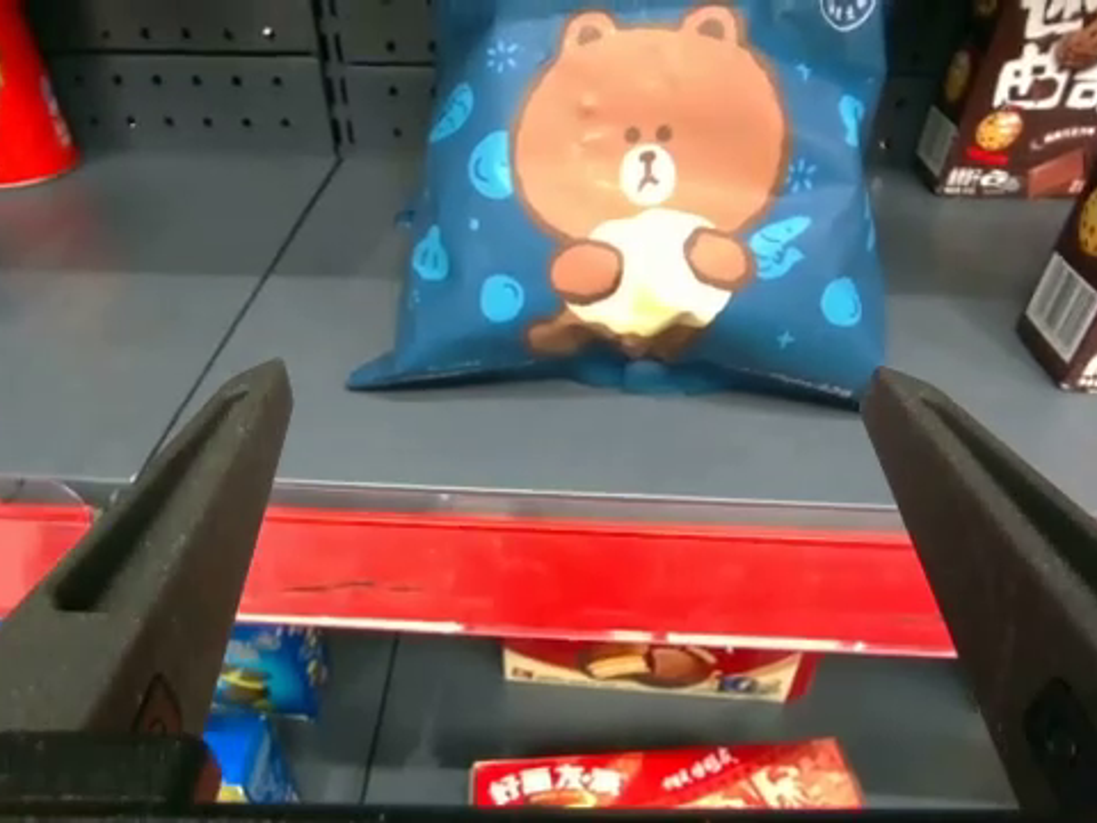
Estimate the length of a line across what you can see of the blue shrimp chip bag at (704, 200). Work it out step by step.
Real span ≈ 14.7 cm
Edges: (417, 200), (867, 200)
Span in pixels = 867 - 417 = 450 px
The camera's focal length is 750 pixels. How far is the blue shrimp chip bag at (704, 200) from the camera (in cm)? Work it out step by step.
Distance = focal length × real span / span in pixels = 750 × 14.7 / 450 = 24.5 cm
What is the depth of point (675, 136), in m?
0.229
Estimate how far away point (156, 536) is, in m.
0.085
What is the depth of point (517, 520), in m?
0.240
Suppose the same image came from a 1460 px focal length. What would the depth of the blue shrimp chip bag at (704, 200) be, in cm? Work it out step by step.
Distance = focal length × real span / span in pixels = 1460 × 14.7 / 450 = 47.7 cm
